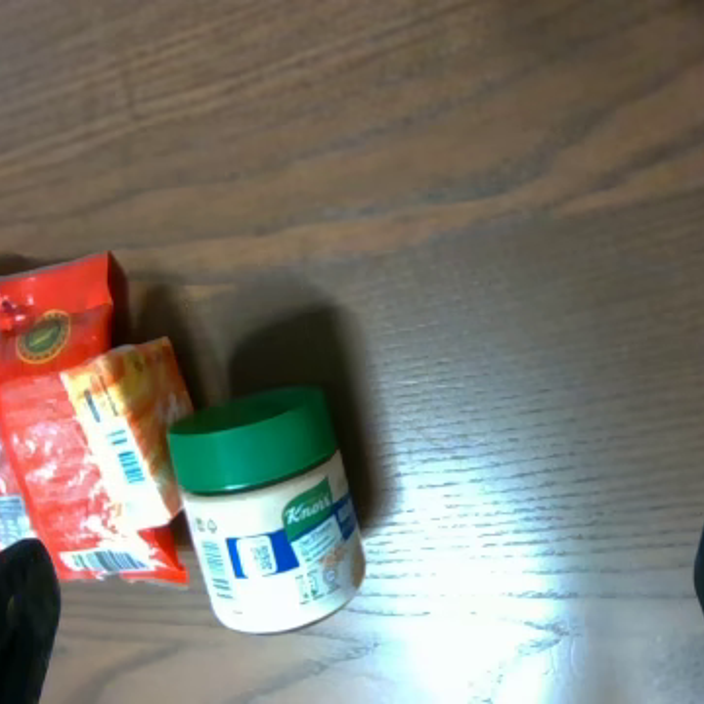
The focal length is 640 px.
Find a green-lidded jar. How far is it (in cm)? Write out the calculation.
Location: (255, 450)
Edge pixels: (191, 534), (348, 491)
Span in pixels = √((348 - 191)² + (534 - 491)²) = 163 px
Physical span ≈ 6.2 cm
Depth = focal length × physical span / span in pixels = 640 × 6.2 / 163 = 24.3 cm
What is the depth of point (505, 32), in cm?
23.6
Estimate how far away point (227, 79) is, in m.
0.268
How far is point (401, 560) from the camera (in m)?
0.293
